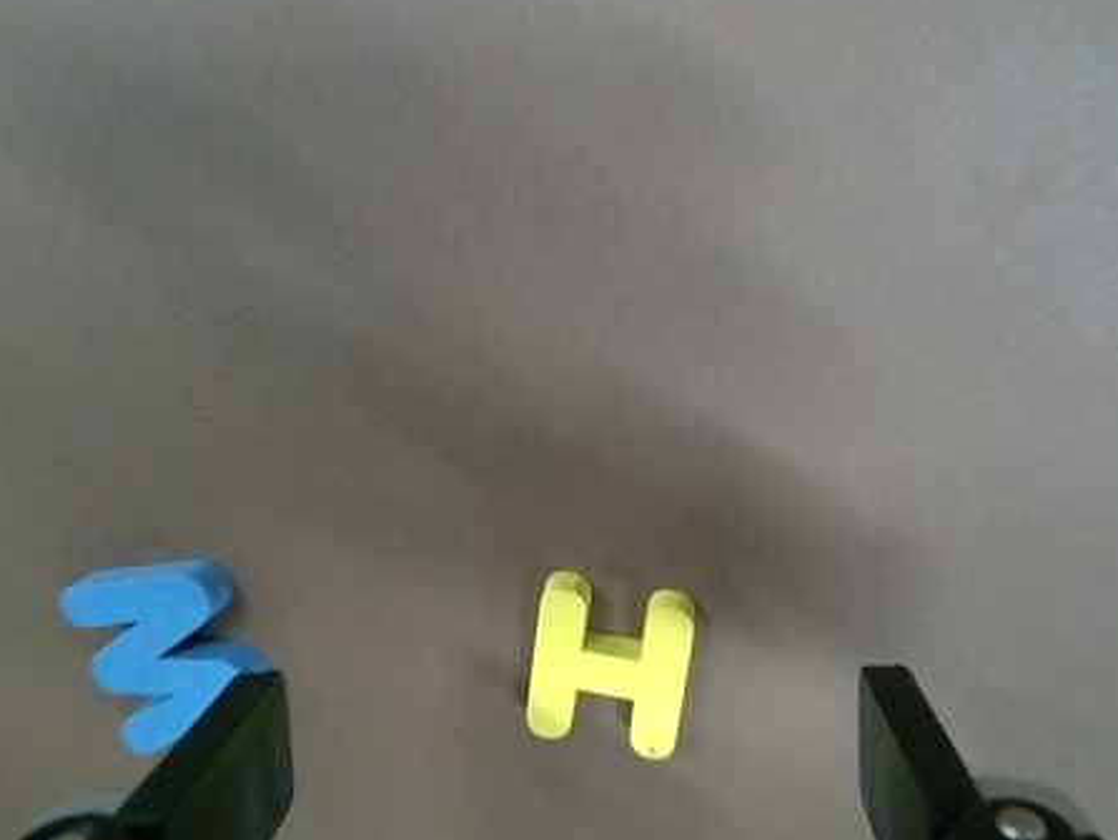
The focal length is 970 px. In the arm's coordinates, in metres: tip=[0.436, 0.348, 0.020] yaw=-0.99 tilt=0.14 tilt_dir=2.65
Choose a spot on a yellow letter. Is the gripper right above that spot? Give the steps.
Yellow letter: pixel (575, 658)
Spot straight below the gripper: (592, 633)
Gap right in the image ≈ -0.003 m
Gap up in the image ≈ -0.005 m
Image right, in the arm's axes = (cos(yaw), sin(yaw)) = (cos(-0.99), sin(-0.99)) = (0.549, -0.836)
Image up, in the arm's axes = (-sin(yaw), cos(yaw)) = (0.836, 0.549)
Move = gap right × image right + gap up × image up = -0.003 × (0.549, -0.836) + (-0.005) × (0.836, 0.549) = (-0.006, 0.000) m
Target = tip + move = (0.436, 0.348) + (-0.006, 0.000) = (0.430, 0.348) m
Length of the move = √((-0.006)² + 0.000²) = 0.006 m
Lined up (within 0.02 m)? 0.006 < 0.02, so yes
